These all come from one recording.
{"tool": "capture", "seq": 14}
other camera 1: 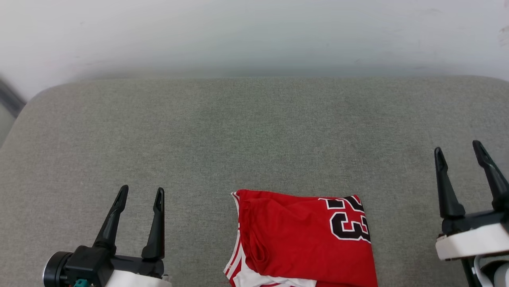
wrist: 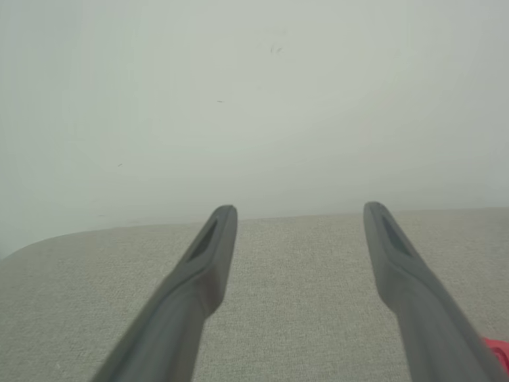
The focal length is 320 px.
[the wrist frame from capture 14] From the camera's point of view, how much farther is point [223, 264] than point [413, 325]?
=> about 2.6 centimeters
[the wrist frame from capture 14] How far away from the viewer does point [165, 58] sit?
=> about 61.0 centimeters
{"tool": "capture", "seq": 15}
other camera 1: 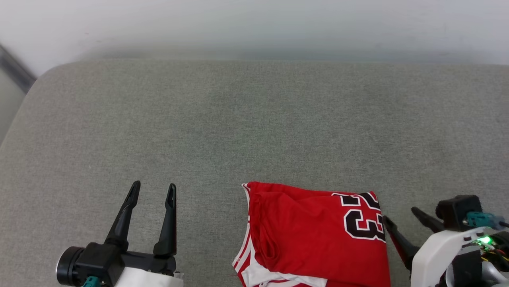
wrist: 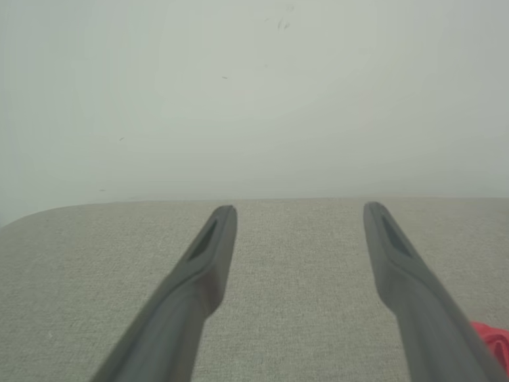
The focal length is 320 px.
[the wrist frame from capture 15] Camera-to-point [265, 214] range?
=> about 45.3 centimeters
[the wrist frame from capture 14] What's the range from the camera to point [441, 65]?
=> about 57.2 centimeters
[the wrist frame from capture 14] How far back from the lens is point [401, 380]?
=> about 23.0 centimeters
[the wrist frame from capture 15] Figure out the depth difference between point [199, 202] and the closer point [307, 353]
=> about 26.6 centimeters
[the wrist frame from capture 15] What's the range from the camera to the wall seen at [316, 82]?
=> about 59.8 centimeters
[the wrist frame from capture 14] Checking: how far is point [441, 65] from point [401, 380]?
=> about 58.0 centimeters
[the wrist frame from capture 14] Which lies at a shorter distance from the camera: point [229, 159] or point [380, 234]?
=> point [380, 234]
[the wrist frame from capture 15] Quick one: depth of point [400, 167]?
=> about 64.7 centimeters
